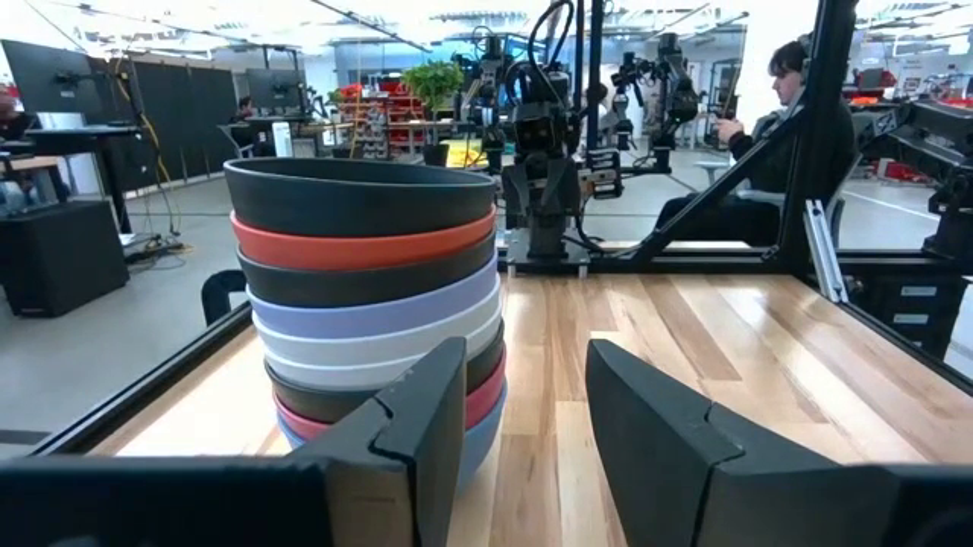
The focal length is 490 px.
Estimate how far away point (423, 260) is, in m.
0.240
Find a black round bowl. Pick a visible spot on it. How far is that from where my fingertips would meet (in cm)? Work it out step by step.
Where the fingertips would meet: at (535, 364), depth ≈ 11.0 cm
Black round bowl: at (301, 196), depth ≈ 21.9 cm
Forward = object depth − fingertip depth = 21.9 − 11.0 = 10.9 cm
Right of the fingertips ≈ -9.4 cm
Down from the fingertips ≈ -5.5 cm
Distance = √(forward² + right² + down²) = √(10.9² + (-9.4)² + (-5.5)²) = 15.4 cm
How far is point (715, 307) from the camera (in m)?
0.627
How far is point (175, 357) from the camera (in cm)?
49.4
